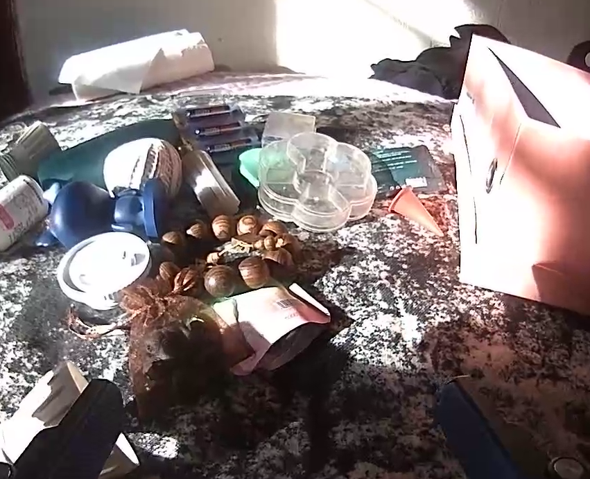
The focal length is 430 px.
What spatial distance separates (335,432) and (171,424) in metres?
0.088

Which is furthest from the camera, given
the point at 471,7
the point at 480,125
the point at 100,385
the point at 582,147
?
the point at 471,7

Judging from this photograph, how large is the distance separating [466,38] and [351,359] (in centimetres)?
71.4

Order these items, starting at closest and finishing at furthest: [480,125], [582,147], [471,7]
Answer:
[582,147]
[480,125]
[471,7]

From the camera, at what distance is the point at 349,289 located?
290mm

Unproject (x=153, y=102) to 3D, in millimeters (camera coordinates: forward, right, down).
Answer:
(571, -202, -200)

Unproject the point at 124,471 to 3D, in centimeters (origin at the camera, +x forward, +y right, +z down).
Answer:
(16.9, -8.1, 11.0)

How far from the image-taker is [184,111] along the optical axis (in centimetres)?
45.3

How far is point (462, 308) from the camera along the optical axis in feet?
0.919

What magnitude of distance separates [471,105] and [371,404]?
0.351 meters

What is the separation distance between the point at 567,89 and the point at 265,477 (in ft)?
1.804

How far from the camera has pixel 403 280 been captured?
0.981 ft

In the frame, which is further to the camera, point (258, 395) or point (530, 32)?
point (530, 32)

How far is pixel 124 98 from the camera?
601mm

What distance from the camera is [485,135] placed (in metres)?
0.327

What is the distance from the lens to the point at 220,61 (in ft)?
2.630

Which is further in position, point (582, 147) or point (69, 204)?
point (69, 204)

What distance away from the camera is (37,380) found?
0.217m

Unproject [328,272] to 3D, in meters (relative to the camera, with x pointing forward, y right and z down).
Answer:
(0.304, 0.024, 0.024)

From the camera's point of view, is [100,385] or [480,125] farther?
[480,125]

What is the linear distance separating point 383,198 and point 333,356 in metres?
0.191

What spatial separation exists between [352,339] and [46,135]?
0.371 meters

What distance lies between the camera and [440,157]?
18.46 inches
